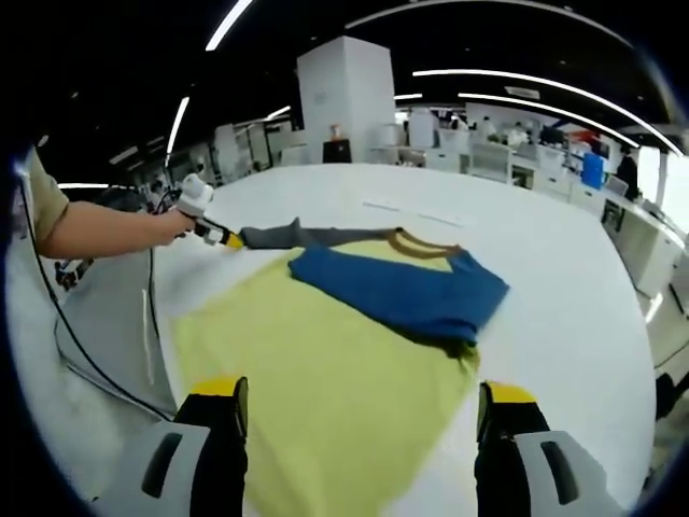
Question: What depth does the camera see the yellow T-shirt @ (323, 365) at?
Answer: about 21.3 centimetres

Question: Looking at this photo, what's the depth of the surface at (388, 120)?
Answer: about 276.9 centimetres

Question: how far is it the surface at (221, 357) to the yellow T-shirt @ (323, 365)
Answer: about 13.0 centimetres

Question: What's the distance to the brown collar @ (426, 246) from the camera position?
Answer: about 37.4 centimetres

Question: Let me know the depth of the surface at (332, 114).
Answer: about 251.3 centimetres

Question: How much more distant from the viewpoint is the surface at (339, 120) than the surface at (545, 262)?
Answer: about 219.4 centimetres

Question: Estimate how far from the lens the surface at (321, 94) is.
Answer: about 241.6 centimetres

